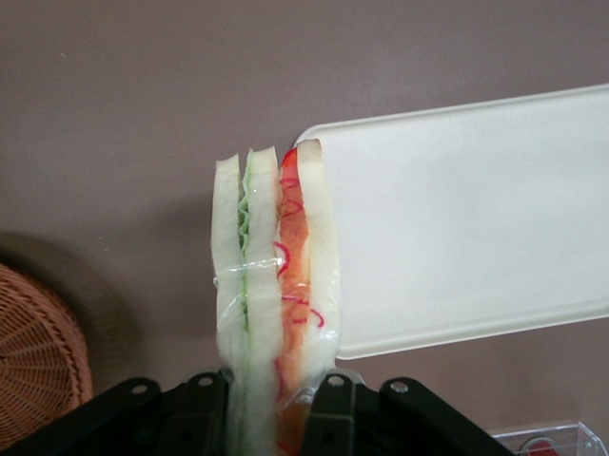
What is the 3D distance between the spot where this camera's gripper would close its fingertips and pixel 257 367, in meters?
0.05

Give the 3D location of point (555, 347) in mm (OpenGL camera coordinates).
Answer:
(306, -141, -452)

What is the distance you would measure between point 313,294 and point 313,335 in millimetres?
14

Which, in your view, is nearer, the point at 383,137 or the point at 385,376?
the point at 383,137

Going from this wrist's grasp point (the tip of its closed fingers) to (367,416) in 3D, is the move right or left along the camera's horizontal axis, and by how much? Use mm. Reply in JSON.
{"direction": "right", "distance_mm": 29}

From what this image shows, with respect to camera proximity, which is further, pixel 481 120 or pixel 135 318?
pixel 135 318

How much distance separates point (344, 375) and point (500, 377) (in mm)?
430

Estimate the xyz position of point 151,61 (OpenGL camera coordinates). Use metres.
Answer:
(-0.154, 0.170, -0.363)

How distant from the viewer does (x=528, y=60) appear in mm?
380

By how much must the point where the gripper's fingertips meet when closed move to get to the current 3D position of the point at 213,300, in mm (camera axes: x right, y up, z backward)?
(-94, -24, -254)

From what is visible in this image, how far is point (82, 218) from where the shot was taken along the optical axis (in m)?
0.39

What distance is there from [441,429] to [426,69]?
0.37m

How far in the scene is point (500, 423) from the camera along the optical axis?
1.551 ft

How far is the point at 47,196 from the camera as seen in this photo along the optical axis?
38.3 centimetres

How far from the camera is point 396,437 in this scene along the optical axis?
10.2cm

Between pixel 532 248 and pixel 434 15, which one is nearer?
pixel 434 15

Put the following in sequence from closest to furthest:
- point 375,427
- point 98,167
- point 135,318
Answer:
point 375,427, point 98,167, point 135,318

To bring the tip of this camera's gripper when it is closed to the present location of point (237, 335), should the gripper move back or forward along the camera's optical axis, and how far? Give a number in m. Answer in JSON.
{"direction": "back", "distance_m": 0.042}

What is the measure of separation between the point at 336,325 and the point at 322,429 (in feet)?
0.14

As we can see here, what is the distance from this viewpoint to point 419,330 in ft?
1.43

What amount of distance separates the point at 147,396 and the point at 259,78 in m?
0.33

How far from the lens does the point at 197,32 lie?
14.16 inches

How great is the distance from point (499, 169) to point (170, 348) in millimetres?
421

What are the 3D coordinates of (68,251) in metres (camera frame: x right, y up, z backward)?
(-0.257, -0.020, -0.396)

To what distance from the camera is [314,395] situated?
0.11 metres

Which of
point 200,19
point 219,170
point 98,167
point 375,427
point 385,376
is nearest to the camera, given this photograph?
point 375,427

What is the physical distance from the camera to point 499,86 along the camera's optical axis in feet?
1.26
